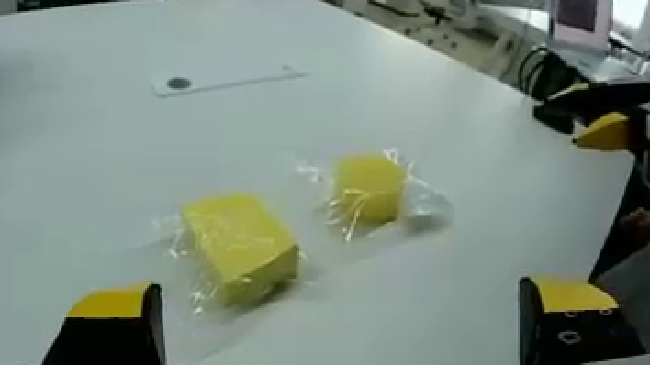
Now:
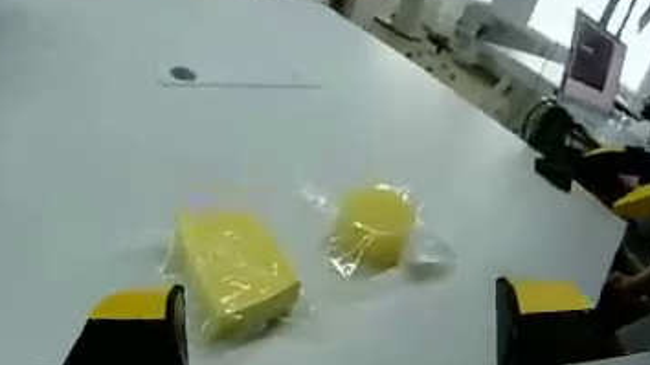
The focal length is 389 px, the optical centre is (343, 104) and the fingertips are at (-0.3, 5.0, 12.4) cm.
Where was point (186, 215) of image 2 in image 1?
[189, 203]
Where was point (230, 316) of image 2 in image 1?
[237, 280]
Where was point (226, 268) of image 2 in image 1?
[229, 240]
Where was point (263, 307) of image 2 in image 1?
[267, 270]
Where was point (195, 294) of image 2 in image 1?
[202, 265]
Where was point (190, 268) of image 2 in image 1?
[197, 244]
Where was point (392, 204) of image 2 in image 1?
[382, 167]
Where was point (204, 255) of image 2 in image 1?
[209, 232]
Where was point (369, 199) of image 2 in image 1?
[360, 165]
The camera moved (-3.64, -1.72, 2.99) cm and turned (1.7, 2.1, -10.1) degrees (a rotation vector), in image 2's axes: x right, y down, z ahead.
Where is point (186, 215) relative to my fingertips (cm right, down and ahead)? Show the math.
Match in image 1: (189, 203)
Lens distortion: noticeable, but triangulation still works here
With the camera's turn undone = (189, 203) rotated by (-1.7, -2.1, 10.1) degrees = (155, 186)
Parallax in x = 155 - 186 = -31 px
Pixels from centre = 155 - 343 = -188 px
Depth = (focal length * move right - pixels from centre * move ahead) / parallax = (389 * (-3.64) - (-188) * 2.99) / (-31) = (-1415.96 - (-562.12)) / (-31) = -853.84 / (-31) = 27.5 cm
Right of the camera ≈ -12.1 cm
Down from the camera ≈ 8.6 cm
Offset = (right, down, depth) - fingertips = (-12.1, 8.6, 27.5) - (-0.3, 5.0, 12.4) = (-11.8, 3.6, 15.1) cm
Is that point where the fingertips would close? no
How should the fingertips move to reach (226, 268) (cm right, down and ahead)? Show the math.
Match in image 1: (229, 240)
Lens distortion: noticeable, but triangulation still works here
With the camera's turn undone = (229, 240) rotated by (-1.7, -2.1, 10.1) degrees = (188, 231)
Parallax in x = 188 - 226 = -38 px
Pixels from centre = 188 - 343 = -155 px
Depth = (focal length * move right - pixels from centre * move ahead) / parallax = (389 * (-3.64) - (-155) * 2.99) / (-38) = (-1415.96 - (-463.45)) / (-38) = -952.51 / (-38) = 25.1 cm
Right of the camera ≈ -8.3 cm
Down from the camera ≈ 11.8 cm
Offset = (right, down, depth) - fingertips = (-8.3, 11.8, 25.1) - (-0.3, 5.0, 12.4) = (-8.0, 6.8, 12.7) cm
Is that point where the fingertips would close? no
